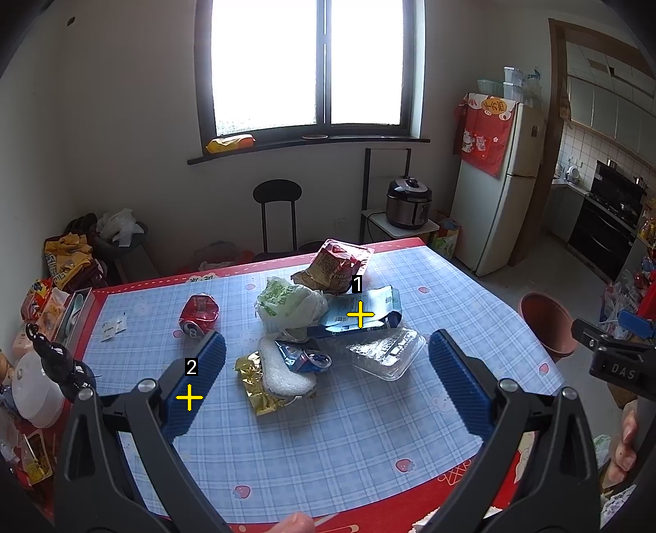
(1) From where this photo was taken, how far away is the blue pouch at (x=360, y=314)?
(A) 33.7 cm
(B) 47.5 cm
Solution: B
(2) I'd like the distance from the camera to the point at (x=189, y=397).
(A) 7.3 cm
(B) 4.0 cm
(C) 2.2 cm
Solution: A
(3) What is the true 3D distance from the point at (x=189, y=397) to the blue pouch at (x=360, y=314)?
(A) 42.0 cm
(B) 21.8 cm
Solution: A
